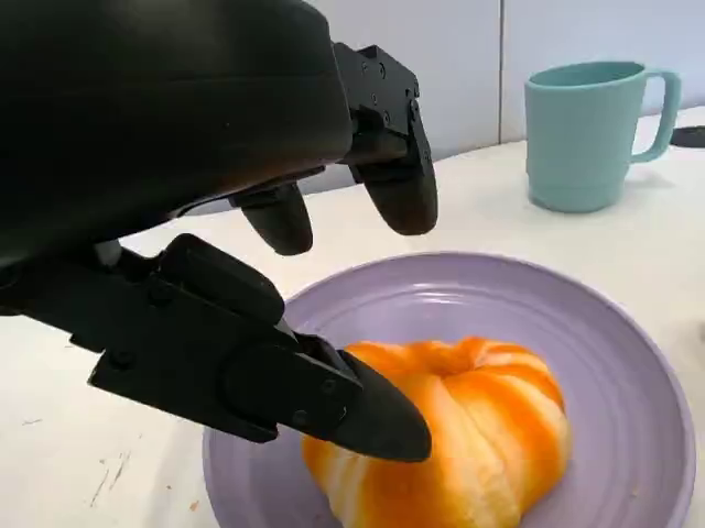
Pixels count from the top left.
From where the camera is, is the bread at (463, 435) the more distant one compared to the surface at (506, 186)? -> no
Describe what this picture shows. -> A black robotic gripper reaches over a striped, croissant-like bread on a purple plate, with a teal mug behind it on a white surface.
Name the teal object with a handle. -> A mug
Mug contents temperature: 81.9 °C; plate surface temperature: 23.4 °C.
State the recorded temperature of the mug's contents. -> 81.9 °C
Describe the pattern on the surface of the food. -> It has alternating orange-brown and pale cream stripes.
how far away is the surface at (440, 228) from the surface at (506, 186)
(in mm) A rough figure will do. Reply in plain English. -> Somewhere around 95 millimeters.
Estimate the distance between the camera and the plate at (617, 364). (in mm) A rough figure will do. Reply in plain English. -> Approximately 203 millimeters.
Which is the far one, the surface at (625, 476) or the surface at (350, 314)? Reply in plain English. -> The surface at (350, 314) is farther.
